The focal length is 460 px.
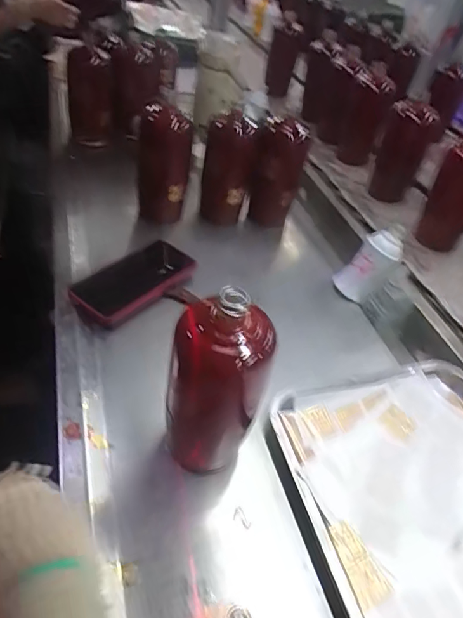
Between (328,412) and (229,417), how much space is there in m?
0.147

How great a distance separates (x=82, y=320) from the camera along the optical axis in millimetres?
546

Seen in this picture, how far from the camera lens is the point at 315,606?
1.212ft

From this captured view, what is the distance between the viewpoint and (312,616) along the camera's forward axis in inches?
14.31

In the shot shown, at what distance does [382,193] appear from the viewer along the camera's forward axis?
884 mm

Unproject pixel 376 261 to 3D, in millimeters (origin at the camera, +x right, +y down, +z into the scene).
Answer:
(207, -68, 652)

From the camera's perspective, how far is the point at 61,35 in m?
1.285

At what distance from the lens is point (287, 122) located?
0.722 meters

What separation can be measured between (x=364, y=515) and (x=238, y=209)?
20.67 inches

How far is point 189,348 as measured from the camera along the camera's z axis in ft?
1.184

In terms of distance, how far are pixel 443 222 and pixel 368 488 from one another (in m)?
0.454

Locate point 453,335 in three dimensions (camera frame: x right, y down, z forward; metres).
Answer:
(0.291, 0.035, 0.600)

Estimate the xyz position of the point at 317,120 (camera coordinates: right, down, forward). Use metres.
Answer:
(0.202, -0.443, 1.073)

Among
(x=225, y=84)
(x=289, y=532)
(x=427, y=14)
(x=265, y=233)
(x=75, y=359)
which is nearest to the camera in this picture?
(x=289, y=532)

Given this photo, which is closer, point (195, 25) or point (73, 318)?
point (73, 318)

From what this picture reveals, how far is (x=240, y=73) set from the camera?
1190 millimetres

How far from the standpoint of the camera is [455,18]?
1.314m

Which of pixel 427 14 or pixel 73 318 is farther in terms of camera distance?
pixel 427 14

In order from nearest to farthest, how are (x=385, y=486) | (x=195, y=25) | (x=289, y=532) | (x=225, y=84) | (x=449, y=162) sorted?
1. (x=289, y=532)
2. (x=385, y=486)
3. (x=449, y=162)
4. (x=225, y=84)
5. (x=195, y=25)

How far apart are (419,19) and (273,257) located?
1090 mm

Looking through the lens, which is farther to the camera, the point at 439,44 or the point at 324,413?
the point at 439,44

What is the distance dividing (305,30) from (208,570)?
1824 mm

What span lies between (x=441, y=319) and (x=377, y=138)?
0.492m
